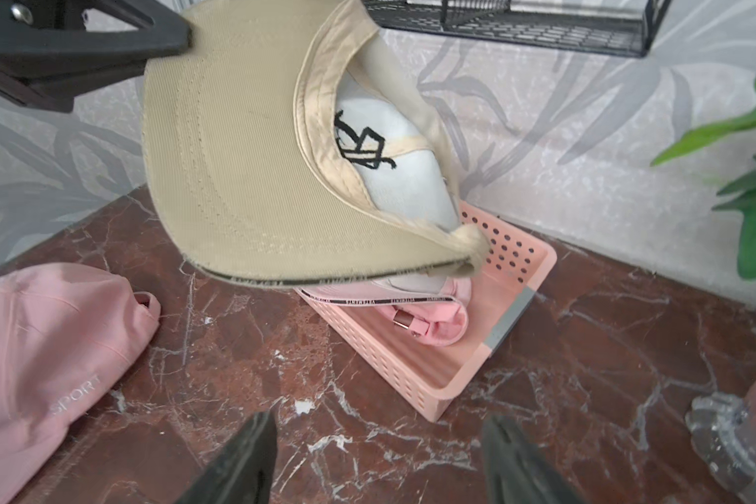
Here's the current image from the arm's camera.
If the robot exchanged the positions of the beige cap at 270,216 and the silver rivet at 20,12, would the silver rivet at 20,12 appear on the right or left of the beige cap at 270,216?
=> right
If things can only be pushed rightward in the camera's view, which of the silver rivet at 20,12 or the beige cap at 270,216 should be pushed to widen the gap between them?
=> the beige cap
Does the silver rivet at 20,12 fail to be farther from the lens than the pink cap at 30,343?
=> yes
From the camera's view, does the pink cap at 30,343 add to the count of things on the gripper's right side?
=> no
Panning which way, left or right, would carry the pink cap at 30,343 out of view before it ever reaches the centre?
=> right
